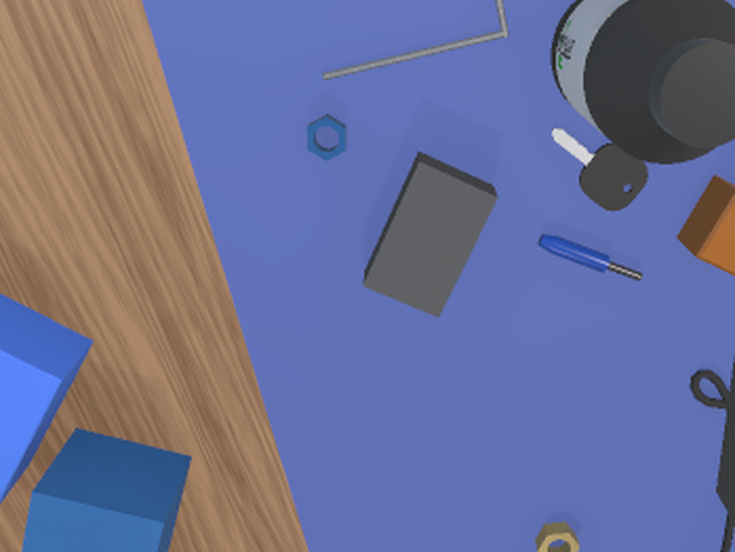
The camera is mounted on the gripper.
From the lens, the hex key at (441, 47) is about 37.3 centimetres away.
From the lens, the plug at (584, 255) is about 39.4 centimetres away.
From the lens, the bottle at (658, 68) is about 26.4 centimetres away.
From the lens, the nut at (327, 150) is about 38.6 centimetres away.
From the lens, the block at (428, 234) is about 37.9 centimetres away.
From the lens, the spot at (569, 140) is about 38.3 centimetres away.
